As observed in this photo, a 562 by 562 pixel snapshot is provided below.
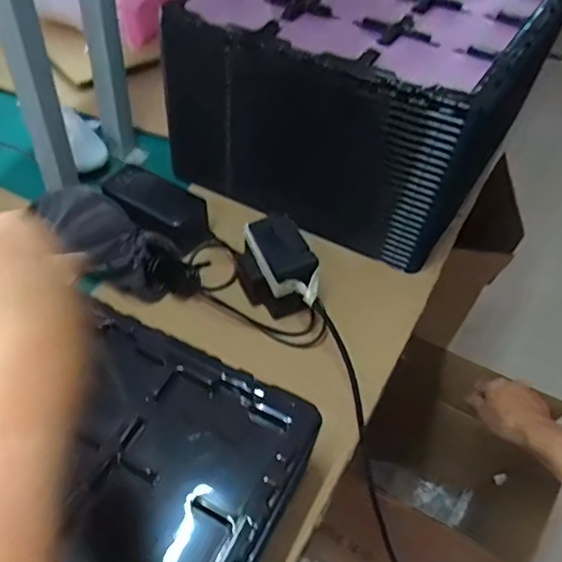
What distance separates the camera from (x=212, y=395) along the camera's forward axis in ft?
1.279

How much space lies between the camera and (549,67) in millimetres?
2193

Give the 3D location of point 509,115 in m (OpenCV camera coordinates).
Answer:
(0.192, -0.137, 0.514)

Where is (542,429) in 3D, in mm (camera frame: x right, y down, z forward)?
(281, 167, 602)

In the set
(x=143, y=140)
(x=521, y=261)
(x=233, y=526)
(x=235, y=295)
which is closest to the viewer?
(x=233, y=526)

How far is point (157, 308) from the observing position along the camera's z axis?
0.550m

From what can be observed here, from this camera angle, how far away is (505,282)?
4.691 ft

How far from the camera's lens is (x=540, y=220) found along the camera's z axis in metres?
1.333

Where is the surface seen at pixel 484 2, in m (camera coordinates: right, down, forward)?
(0.200, -0.277, 0.620)

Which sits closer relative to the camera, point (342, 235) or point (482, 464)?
point (342, 235)

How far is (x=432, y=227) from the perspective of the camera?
21.74 inches

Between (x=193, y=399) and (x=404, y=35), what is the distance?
1.294 ft

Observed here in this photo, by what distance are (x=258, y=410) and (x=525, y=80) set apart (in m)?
0.396

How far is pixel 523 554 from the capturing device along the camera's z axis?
65.3cm

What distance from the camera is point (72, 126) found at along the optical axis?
69.3 cm

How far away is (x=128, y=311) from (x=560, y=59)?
219.7 centimetres

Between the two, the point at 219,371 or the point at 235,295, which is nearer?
the point at 219,371

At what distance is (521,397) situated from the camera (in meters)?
0.662

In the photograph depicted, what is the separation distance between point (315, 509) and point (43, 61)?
1.603 feet

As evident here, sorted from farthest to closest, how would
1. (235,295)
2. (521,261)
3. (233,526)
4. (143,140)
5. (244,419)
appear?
1. (521,261)
2. (143,140)
3. (235,295)
4. (244,419)
5. (233,526)

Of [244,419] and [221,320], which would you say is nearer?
[244,419]

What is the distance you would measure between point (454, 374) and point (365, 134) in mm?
494

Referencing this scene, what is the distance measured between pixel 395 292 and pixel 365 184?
0.123 metres
